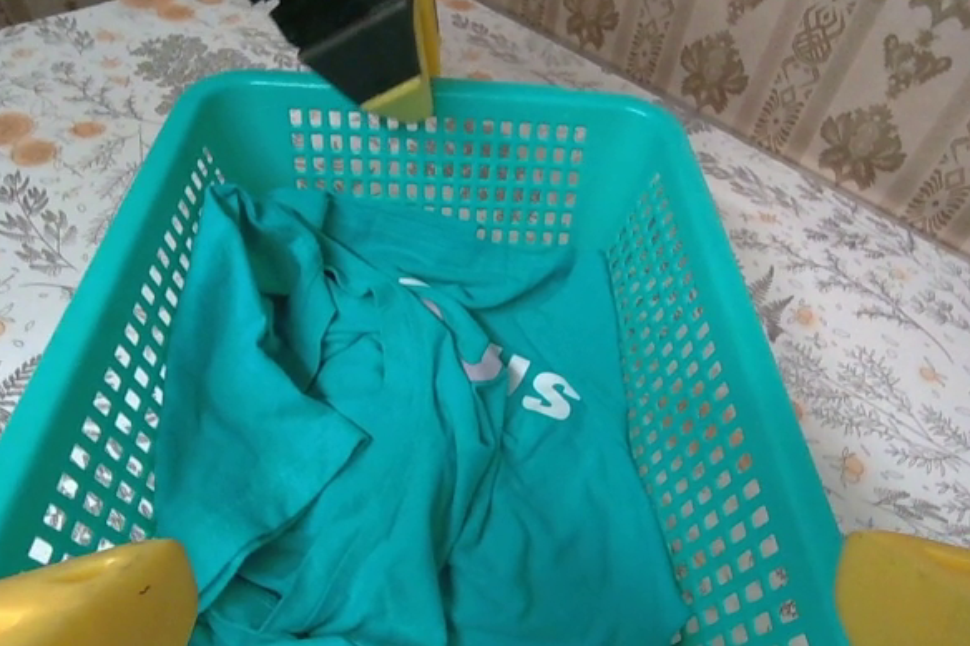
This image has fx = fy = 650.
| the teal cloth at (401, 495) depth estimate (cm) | 28.5 |
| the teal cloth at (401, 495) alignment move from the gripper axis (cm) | left 4.7 / down 11.9 |
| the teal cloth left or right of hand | left |
